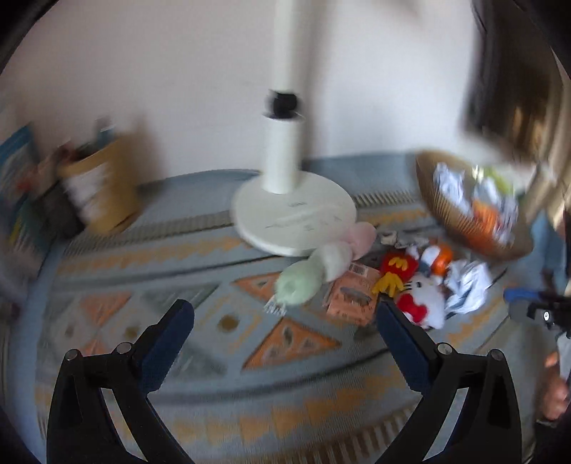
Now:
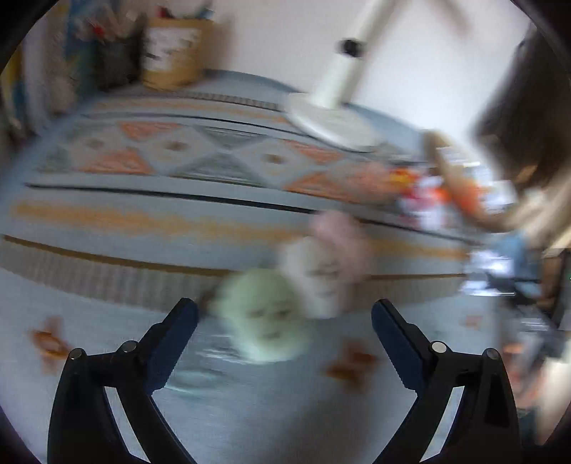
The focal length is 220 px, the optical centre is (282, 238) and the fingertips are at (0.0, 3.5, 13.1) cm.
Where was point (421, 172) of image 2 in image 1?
[419, 247]
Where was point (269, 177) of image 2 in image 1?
[229, 356]
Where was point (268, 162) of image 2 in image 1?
[225, 331]
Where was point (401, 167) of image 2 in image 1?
[394, 251]
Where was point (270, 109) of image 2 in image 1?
[221, 226]
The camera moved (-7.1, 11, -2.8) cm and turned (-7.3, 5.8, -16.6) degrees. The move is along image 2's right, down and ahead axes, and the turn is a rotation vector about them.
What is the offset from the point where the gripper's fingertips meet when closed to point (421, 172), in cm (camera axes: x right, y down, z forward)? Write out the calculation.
In image 1: (419, 247)
Lens distortion: too large to triangulate
Depth by eye ≈ 24.5 cm
Right of the camera ≈ 18.8 cm
Down from the camera ≈ -8.9 cm
From the fingertips = (right, down, depth) − fingertips = (18.8, -8.9, 24.5) − (0.0, 3.5, 13.1) = (18.8, -12.4, 11.4) cm
Between the fingers? no
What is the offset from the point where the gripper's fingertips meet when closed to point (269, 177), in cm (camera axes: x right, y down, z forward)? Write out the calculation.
In image 1: (229, 356)
Lens distortion: too large to triangulate
Depth by eye ≈ 18.9 cm
Right of the camera ≈ -1.1 cm
Down from the camera ≈ -5.4 cm
From the fingertips = (right, down, depth) − fingertips = (-1.1, -5.4, 18.9) − (0.0, 3.5, 13.1) = (-1.1, -8.9, 5.8) cm
Between the fingers? no
